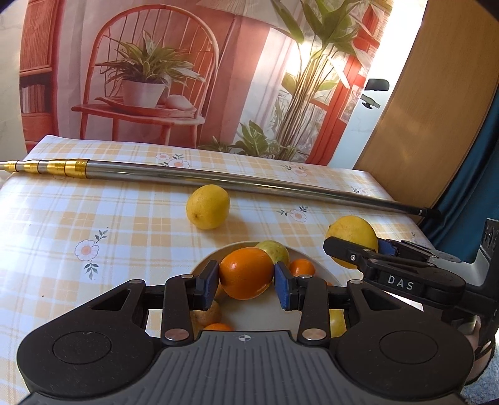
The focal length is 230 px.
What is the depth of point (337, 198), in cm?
43.8
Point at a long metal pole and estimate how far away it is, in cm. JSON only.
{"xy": [218, 177], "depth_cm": 36.1}
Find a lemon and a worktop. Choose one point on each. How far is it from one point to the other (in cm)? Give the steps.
Lemon: pixel (208, 207), depth ≈ 27.8 cm
Worktop: pixel (93, 212), depth ≈ 26.7 cm
Gap across the image ≈ 15.9 cm
Depth gap = 27.8 - 26.7 = 1.1 cm
Total distance = √(gap across the image² + depth gap²) = √(15.9² + 1.1²) = 15.9 cm
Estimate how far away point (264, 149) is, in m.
0.805
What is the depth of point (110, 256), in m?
0.232
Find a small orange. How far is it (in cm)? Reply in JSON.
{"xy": [302, 267], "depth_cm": 25.5}
